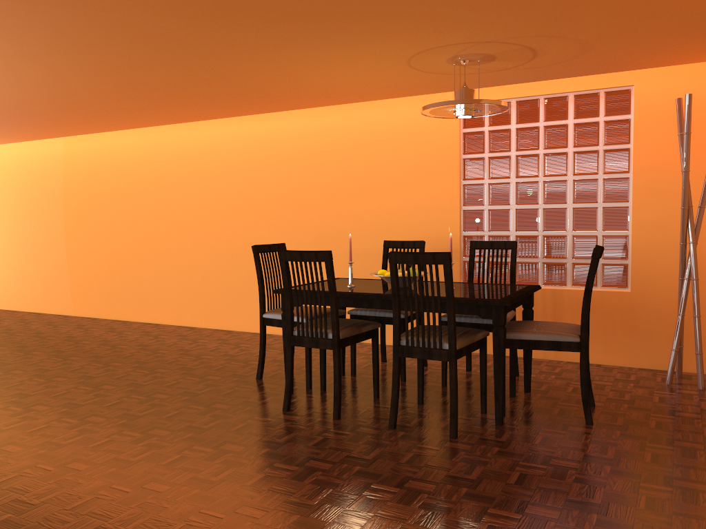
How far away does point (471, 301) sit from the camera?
274 centimetres

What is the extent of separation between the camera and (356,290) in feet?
10.4

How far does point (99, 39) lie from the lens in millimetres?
2568

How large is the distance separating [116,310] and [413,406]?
12.7ft

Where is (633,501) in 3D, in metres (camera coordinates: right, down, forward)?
(0.93, 0.78, 2.02)

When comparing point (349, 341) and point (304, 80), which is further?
point (304, 80)

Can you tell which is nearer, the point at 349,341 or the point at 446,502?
the point at 446,502

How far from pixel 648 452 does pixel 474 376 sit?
4.22 feet

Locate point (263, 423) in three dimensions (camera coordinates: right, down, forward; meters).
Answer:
(-0.42, 0.74, 2.84)

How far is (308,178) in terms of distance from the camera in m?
4.78

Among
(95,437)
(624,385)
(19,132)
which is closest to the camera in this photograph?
(95,437)

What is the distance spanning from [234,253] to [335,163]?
123 centimetres

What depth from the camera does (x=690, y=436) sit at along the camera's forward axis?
260cm

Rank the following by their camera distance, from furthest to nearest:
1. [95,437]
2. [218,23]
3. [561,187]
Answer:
[561,187]
[95,437]
[218,23]

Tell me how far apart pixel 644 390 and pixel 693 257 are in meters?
0.77

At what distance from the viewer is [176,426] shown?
2825 mm

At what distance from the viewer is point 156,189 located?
5.55 metres

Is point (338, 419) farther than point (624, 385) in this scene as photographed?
No

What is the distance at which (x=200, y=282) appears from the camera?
5.38m

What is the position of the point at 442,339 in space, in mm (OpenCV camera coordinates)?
(390, 330, 2673)

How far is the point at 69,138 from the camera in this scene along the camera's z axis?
606 cm

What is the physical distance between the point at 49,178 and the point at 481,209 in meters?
4.51

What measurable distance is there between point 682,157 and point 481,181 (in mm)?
1239
